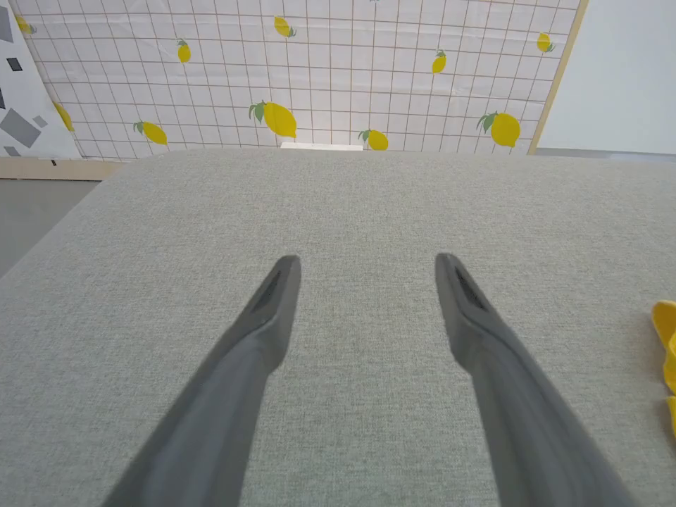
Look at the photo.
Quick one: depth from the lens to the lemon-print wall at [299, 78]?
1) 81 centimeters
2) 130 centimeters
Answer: 1
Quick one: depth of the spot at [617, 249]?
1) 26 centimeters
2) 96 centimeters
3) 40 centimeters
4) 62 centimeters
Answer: 1
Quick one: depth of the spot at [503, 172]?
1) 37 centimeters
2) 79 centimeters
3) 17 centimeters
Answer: 1
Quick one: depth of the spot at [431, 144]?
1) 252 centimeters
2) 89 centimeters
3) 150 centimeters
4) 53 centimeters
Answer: 2
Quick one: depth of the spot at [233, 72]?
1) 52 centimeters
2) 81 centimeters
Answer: 2
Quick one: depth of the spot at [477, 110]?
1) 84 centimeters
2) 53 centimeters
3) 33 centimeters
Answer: 1
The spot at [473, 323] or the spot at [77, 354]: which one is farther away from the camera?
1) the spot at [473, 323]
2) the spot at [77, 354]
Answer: 2
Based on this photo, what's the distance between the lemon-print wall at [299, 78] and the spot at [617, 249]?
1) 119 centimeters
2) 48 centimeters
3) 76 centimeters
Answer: 3
